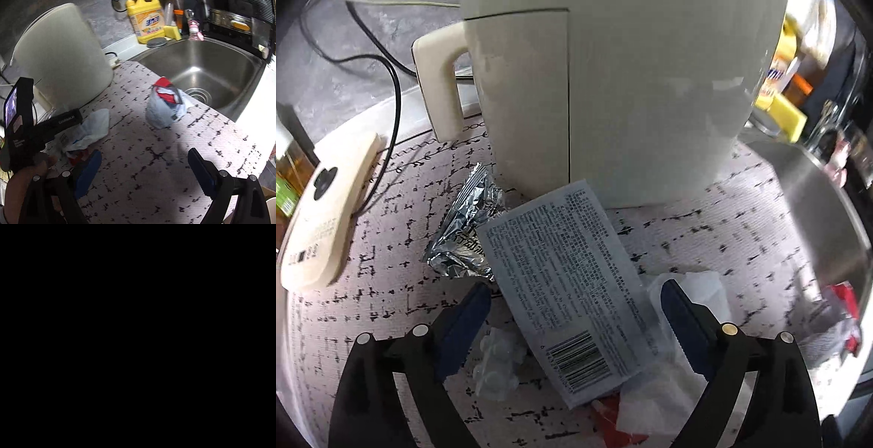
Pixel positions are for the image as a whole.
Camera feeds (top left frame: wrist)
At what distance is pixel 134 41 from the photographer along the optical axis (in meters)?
0.47

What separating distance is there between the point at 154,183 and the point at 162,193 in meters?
0.02

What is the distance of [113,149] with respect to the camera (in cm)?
19.0

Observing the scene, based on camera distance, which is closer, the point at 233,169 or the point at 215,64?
the point at 233,169

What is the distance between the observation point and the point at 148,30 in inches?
15.80

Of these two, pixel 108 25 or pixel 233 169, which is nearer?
pixel 233 169

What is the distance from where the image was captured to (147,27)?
0.39 meters

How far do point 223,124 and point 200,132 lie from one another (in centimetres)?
4.1

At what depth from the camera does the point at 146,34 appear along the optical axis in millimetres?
411

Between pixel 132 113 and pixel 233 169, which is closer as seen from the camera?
pixel 233 169

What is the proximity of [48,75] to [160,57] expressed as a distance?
36.6 centimetres

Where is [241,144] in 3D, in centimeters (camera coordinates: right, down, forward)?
(14.5, 4.4, 11.6)

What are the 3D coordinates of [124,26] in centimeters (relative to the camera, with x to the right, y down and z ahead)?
(-6.2, -37.1, 41.5)

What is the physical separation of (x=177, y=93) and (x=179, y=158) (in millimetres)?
85

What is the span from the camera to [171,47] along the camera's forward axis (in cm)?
39.5

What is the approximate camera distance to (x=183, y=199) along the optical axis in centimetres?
10.8

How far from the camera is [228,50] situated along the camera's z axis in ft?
0.94

